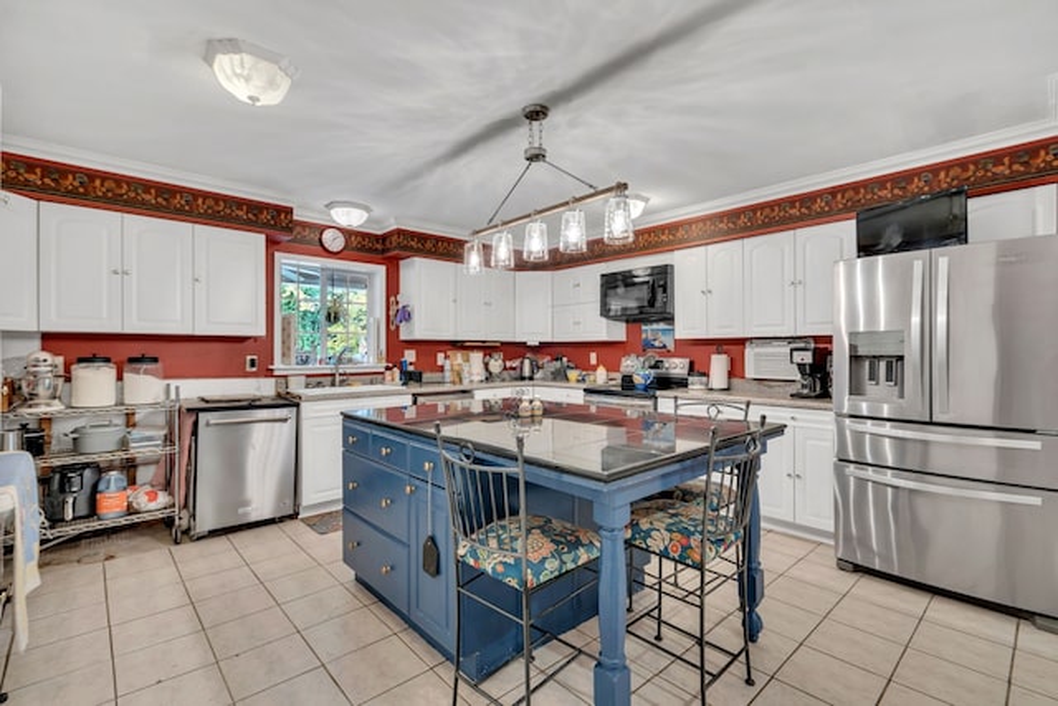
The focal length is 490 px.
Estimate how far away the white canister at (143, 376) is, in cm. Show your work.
Opposite edges: (143, 354), (143, 404)
Real size ≈ 35.1 cm
Apparent size = 404 − 354 = 50 px
Depth = focal length × real size / apparent size = 490 × 35.1 / 50 = 344.0 cm
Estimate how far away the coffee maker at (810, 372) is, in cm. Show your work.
Opposite edges: (816, 345), (816, 398)
Real size ≈ 38.6 cm
Apparent size = 398 − 345 = 53 px
Depth = focal length × real size / apparent size = 490 × 38.6 / 53 = 356.9 cm
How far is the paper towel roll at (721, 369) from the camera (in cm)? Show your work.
Opposite edges: (719, 353), (719, 390)
Real size ≈ 32.3 cm
Apparent size = 390 − 353 = 37 px
Depth = focal length × real size / apparent size = 490 × 32.3 / 37 = 427.8 cm
